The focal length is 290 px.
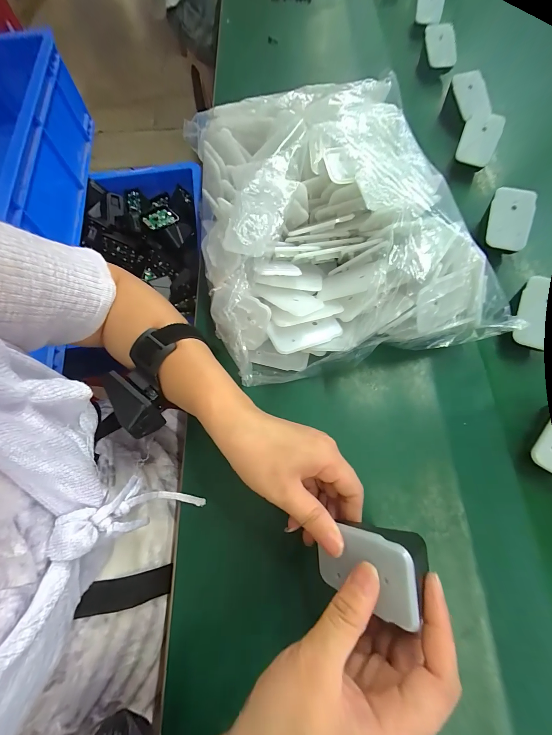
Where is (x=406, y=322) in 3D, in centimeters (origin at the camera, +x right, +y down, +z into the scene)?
(11.3, -3.9, 25.0)

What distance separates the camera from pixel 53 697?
0.714 feet

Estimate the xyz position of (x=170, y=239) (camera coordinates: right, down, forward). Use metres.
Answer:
(-0.201, -0.243, 0.550)

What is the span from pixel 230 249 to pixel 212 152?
0.114 m

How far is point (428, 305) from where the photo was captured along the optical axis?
242 millimetres

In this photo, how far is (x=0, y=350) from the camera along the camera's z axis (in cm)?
17.9

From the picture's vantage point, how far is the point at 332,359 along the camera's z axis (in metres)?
0.280

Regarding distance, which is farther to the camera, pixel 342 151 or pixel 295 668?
pixel 342 151

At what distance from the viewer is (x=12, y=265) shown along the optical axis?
18.6 centimetres

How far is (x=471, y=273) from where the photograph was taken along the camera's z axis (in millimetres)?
241

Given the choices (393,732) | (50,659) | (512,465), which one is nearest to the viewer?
(393,732)

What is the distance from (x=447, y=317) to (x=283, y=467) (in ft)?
0.633

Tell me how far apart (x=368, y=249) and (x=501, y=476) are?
0.796ft

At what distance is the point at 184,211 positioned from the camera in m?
0.600

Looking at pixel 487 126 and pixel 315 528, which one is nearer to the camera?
pixel 315 528

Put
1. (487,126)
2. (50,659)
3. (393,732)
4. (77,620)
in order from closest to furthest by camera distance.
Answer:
(393,732) → (50,659) → (77,620) → (487,126)

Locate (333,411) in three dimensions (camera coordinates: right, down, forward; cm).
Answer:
(5.8, 4.4, 29.1)

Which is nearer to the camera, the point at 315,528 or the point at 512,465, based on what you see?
the point at 315,528

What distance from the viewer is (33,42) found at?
1.525ft

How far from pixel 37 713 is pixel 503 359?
1.619 ft

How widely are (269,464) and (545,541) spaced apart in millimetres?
254

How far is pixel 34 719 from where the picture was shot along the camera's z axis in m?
0.215
